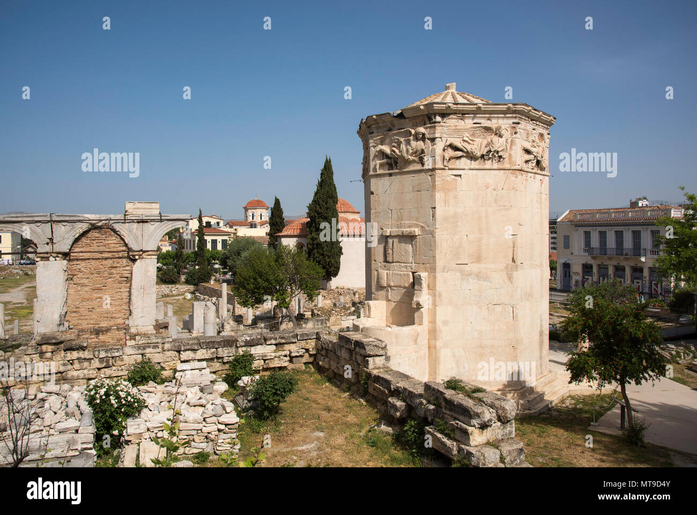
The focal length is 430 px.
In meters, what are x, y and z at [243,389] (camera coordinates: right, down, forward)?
(-1.89, 2.39, 7.71)

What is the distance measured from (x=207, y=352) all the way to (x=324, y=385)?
2.51m

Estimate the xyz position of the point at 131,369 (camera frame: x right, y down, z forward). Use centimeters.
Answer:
(-422, 218, 829)

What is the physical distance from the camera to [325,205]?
109 feet

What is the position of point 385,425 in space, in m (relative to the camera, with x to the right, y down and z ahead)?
(0.52, 2.40, 6.08)

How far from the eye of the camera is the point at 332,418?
21.7ft

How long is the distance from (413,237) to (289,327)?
15.3 m

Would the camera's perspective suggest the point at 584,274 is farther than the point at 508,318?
Yes

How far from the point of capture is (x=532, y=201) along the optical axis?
916 cm

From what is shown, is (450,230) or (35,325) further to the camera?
(35,325)

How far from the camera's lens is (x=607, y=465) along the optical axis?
583 cm

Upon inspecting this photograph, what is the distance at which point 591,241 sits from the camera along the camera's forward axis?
36.2 m

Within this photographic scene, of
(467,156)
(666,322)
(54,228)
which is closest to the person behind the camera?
(467,156)

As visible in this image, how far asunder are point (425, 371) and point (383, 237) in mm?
2919

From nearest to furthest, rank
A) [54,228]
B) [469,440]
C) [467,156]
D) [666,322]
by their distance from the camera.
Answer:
[469,440], [467,156], [54,228], [666,322]

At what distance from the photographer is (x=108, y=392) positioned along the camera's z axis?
6293 millimetres

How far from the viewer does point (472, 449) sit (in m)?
4.48

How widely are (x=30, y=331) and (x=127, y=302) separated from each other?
10.5 metres

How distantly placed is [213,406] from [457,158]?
6223mm

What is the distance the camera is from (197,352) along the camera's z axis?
862cm

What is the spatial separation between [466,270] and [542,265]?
2.37 metres

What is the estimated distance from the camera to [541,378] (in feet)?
31.8
